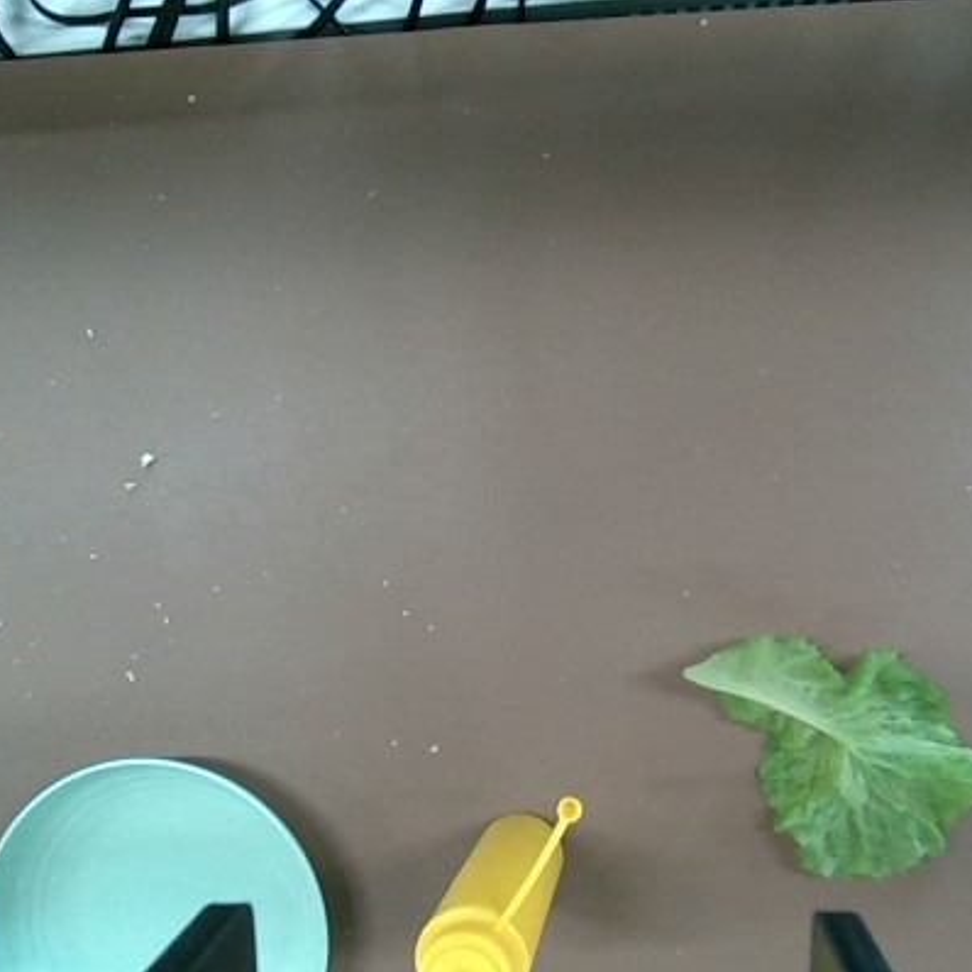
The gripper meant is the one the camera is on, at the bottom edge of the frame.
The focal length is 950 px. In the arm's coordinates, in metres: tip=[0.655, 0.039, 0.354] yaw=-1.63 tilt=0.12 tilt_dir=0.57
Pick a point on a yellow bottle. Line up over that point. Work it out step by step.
Yellow bottle: at (477, 948)
Spot straight below the gripper: (624, 682)
Offset right in the picture ~ -0.054 m
Offset up in the picture ~ -0.088 m
Picture right, in the arm's axes = (cos(yaw), sin(yaw)) = (cos(-1.63), sin(-1.63)) = (-0.059, -0.998)
Picture up, in the arm's axes = (-sin(yaw), cos(yaw)) = (0.998, -0.059)
Move = offset right * picture right + offset up * picture up = -0.054 * (-0.059, -0.998) + (-0.088) * (0.998, -0.059) = (-0.085, 0.059) m
New position = tip + move = (0.655, 0.039) + (-0.085, 0.059) = (0.570, 0.098) m
Length of the move = sqrt((-0.085)**2 + 0.059**2) = 0.103 m
Lined up to begin with (within 0.02 m)? 0.103 >= 0.02, so no
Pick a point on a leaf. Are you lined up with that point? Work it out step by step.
Leaf: at (868, 768)
Spot straight below the gripper: (624, 682)
Offset right in the picture ~ 0.128 m
Offset up in the picture ~ -0.045 m
Picture right, in the arm's axes = (cos(yaw), sin(yaw)) = (cos(-1.63), sin(-1.63)) = (-0.059, -0.998)
Picture up, in the arm's axes = (-sin(yaw), cos(yaw)) = (0.998, -0.059)
Move = offset right * picture right + offset up * picture up = 0.128 * (-0.059, -0.998) + (-0.045) * (0.998, -0.059) = (-0.052, -0.125) m
New position = tip + move = (0.655, 0.039) + (-0.052, -0.125) = (0.603, -0.086) m
Length of the move = sqrt((-0.052)**2 + (-0.125)**2) = 0.135 m
Lined up (within 0.02 m)? 0.135 >= 0.02, so no
